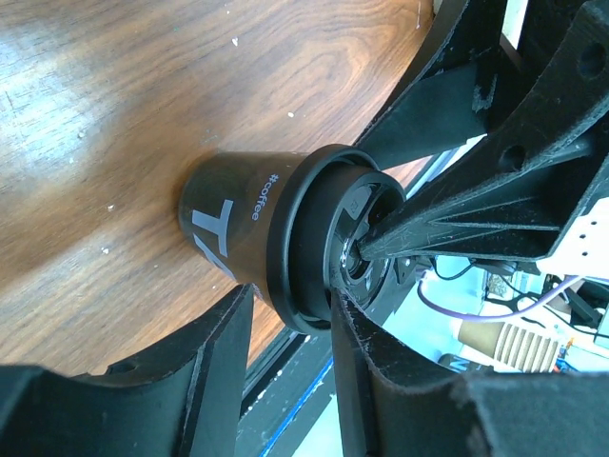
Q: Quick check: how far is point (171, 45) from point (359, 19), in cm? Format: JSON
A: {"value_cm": 17.7}
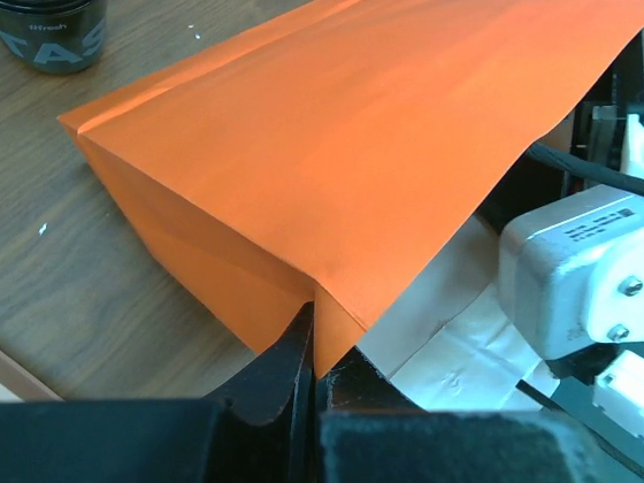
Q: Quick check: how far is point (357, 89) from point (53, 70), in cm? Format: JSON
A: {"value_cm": 25.0}
